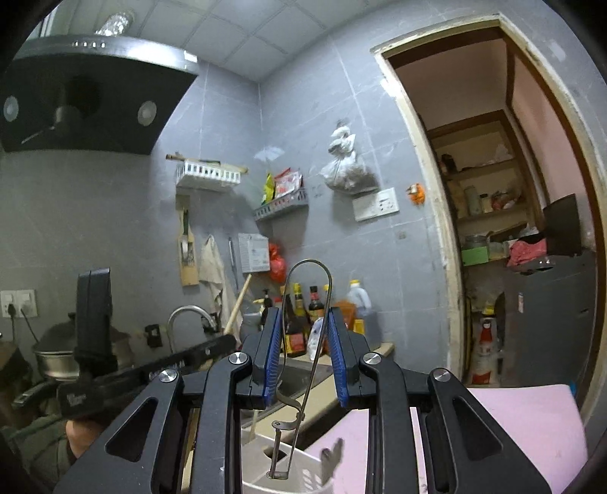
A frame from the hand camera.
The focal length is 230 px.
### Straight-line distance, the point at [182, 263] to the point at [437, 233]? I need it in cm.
89.8 cm

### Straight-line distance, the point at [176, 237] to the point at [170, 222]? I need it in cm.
6.3 cm

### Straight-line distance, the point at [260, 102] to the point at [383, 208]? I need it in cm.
106.1 cm

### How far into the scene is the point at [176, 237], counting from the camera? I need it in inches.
30.9 in

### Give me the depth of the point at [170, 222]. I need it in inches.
30.5 in

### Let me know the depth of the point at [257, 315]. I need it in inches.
37.4 in

